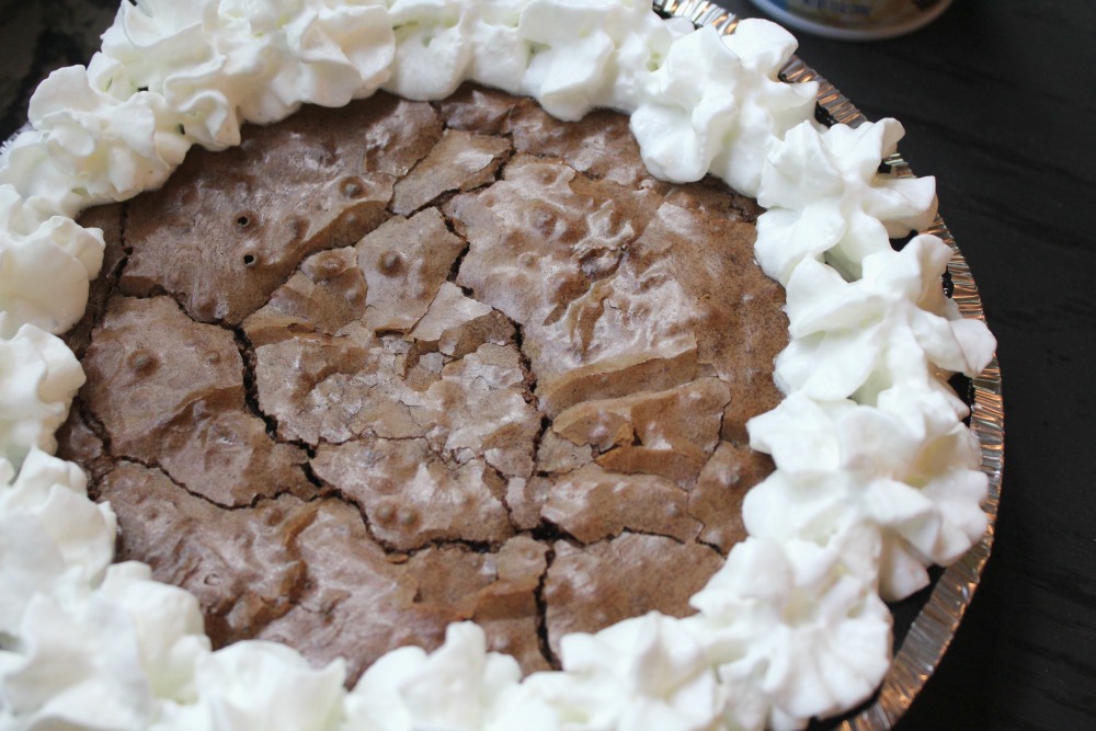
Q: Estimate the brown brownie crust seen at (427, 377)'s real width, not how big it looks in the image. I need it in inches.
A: 6in.
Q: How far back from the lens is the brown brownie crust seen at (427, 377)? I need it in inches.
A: 15in.
